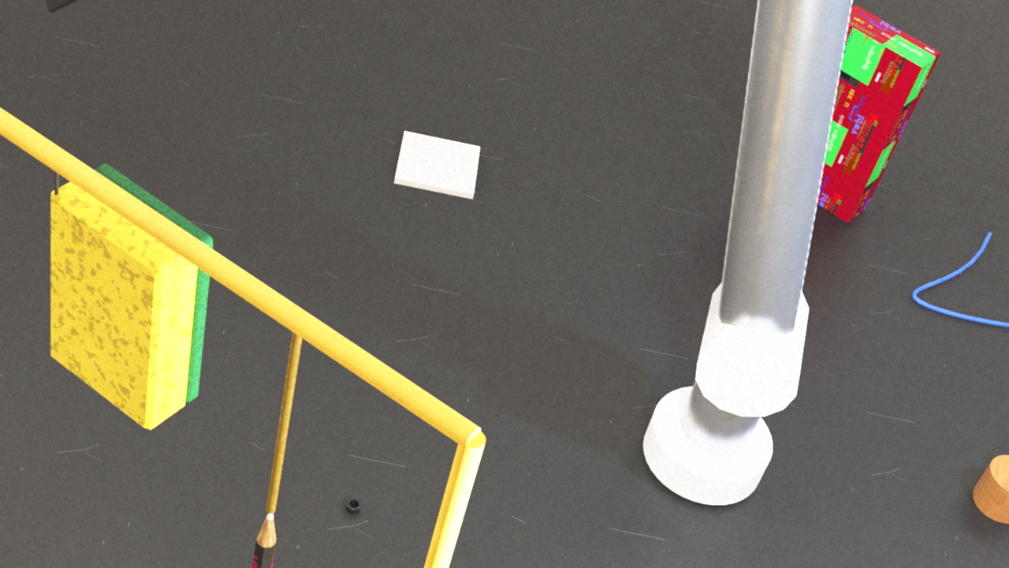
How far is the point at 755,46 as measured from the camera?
831 mm

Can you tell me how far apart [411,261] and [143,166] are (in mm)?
232

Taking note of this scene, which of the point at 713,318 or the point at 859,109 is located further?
the point at 859,109

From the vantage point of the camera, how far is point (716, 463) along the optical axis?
3.326ft

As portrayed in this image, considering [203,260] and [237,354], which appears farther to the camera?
[237,354]

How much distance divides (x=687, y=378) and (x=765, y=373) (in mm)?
179

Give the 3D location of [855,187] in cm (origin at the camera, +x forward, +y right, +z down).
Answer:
(129.0, 31.2, -8.6)

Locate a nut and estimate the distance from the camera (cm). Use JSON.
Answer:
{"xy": [355, 502], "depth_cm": 96.6}

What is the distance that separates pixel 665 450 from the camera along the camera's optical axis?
1.018 m

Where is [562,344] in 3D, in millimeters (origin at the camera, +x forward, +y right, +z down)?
(1121, 45, 47)

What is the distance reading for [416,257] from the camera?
1160mm

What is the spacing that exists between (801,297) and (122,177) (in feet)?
1.879

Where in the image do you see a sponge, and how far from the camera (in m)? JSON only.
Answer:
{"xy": [125, 304], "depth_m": 0.517}

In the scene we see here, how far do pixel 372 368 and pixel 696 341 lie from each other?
2.379 feet

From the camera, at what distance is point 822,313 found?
1.212 m

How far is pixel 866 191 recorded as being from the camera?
51.03 inches

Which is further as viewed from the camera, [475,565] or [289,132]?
[289,132]

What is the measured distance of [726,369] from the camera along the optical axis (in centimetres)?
95.2

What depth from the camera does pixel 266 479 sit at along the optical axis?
968 mm
